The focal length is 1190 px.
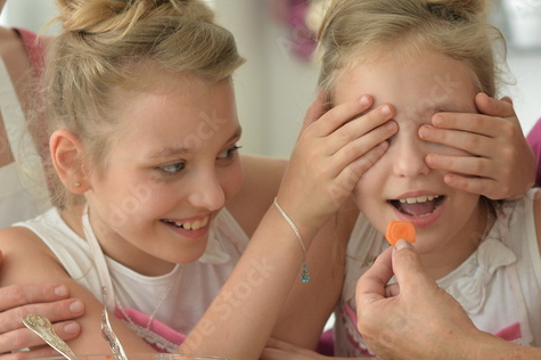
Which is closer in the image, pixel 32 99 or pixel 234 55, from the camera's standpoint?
pixel 234 55

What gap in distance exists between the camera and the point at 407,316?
130 centimetres

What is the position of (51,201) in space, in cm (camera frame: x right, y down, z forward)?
(-34, 3, 186)

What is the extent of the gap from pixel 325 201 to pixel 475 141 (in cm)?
21

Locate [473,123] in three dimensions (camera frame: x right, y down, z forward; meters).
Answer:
(0.26, -0.07, 1.55)

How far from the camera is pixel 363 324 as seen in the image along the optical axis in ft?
4.30

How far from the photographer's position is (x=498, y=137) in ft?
5.20

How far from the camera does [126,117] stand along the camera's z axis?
5.38 feet

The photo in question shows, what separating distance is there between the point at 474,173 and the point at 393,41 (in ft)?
0.69

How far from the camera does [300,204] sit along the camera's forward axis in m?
1.59

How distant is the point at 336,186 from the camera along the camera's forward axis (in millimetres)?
1556

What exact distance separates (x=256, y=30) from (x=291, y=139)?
0.36 m

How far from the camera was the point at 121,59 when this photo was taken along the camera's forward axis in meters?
1.66

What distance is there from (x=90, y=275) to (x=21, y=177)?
0.32m

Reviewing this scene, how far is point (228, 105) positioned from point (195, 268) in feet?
0.99

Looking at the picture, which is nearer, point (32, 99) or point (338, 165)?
point (338, 165)

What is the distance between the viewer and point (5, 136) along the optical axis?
6.63ft

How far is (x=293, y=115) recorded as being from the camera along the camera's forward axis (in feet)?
12.1

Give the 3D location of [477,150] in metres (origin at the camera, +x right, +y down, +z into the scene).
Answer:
(0.27, -0.04, 1.55)

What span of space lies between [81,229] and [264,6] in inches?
80.6
